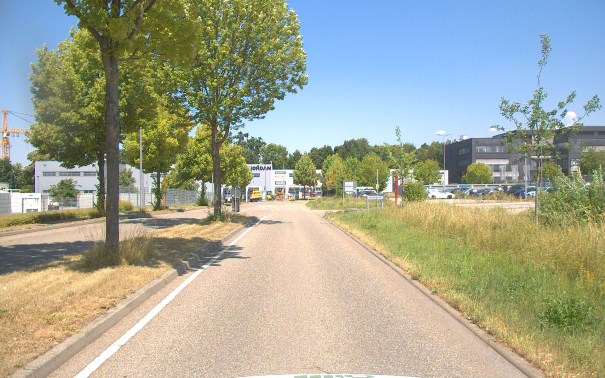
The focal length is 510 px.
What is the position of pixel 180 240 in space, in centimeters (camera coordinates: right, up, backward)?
(-350, -144, -1401)

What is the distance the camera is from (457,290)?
7203mm

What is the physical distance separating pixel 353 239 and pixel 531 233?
249 inches

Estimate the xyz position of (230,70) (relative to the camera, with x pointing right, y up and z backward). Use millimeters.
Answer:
(-3089, 4436, -20506)

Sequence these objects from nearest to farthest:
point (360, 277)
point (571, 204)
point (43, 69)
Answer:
1. point (360, 277)
2. point (571, 204)
3. point (43, 69)

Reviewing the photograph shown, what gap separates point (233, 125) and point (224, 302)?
1479 centimetres

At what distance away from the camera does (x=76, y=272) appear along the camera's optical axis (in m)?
8.14

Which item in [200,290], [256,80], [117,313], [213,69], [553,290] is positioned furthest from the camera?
[256,80]

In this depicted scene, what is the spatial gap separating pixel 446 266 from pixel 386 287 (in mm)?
1660

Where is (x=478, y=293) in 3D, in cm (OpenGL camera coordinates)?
(226, -135, -672)

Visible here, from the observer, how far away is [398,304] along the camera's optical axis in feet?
22.6

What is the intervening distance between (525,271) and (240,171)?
7303 cm

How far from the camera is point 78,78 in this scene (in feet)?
76.2

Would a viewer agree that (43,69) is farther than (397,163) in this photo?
No

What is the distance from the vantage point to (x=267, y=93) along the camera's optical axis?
896 inches

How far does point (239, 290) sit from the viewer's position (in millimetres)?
7719

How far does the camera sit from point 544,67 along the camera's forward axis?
41.4 feet

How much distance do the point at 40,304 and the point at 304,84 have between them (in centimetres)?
1817

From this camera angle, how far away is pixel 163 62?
32.6 ft

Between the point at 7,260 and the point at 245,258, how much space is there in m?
4.98

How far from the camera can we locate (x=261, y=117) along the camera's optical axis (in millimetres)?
21611

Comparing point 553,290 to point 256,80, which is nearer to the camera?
point 553,290

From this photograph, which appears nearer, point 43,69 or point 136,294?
point 136,294
